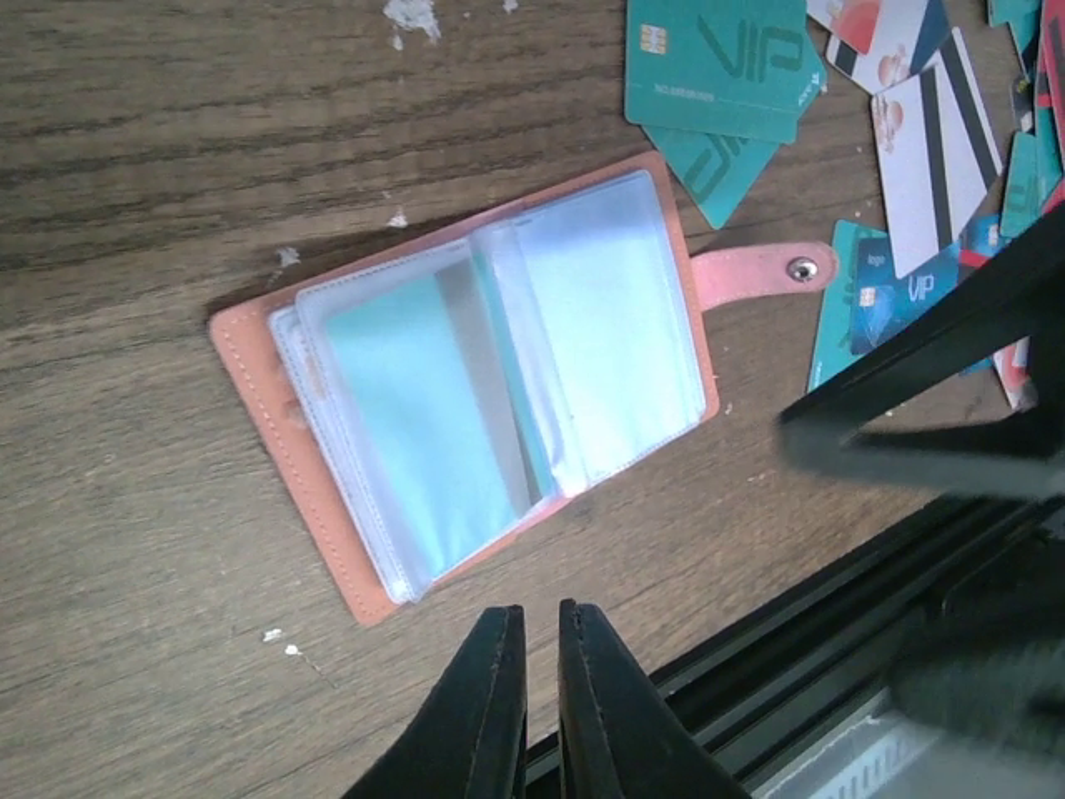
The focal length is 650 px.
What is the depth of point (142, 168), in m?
0.155
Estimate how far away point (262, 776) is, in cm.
19.9
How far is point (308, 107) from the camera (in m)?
0.171
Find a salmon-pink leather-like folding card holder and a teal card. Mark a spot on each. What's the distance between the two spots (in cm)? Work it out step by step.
Salmon-pink leather-like folding card holder: at (438, 390), depth ≈ 19.3 cm
Teal card: at (741, 92), depth ≈ 24.4 cm
Offset across the image ≈ 15.5 cm
Depth offset = 24.4 − 19.3 = 5.1 cm
Straight-line distance = √(offset across the image² + depth offset²) = √(15.5² + 5.1²) = 16.3 cm
